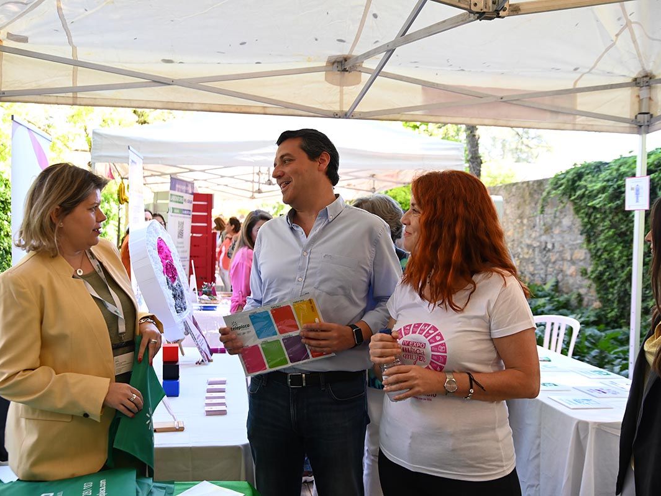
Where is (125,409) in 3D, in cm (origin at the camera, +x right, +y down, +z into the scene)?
(-60, 47, 166)

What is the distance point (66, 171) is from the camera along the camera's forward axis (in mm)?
1770

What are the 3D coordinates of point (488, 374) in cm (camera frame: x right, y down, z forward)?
(44, 36, 161)

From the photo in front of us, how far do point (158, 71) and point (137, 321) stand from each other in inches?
94.2

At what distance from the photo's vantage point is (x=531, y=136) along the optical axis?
2345cm

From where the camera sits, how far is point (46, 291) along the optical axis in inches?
64.0

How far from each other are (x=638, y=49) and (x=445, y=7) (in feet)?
4.76

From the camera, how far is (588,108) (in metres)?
4.33

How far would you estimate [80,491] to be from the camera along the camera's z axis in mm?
1551

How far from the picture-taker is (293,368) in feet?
6.68

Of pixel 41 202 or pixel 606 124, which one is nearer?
pixel 41 202

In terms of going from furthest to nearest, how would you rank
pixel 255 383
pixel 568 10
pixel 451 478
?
pixel 568 10, pixel 255 383, pixel 451 478

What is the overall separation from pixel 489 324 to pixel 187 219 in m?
4.71

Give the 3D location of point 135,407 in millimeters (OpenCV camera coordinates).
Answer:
(-581, 474, 1680)

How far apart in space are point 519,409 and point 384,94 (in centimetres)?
232

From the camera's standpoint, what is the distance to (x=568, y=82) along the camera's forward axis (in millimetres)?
4150

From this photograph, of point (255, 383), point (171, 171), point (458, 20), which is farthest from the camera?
point (171, 171)

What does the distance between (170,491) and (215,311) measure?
3815 mm

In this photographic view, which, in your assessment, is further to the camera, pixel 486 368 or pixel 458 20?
pixel 458 20

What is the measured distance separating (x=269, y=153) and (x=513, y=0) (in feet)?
9.65

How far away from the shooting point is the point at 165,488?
5.51 feet

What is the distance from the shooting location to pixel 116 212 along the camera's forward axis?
54.0 feet
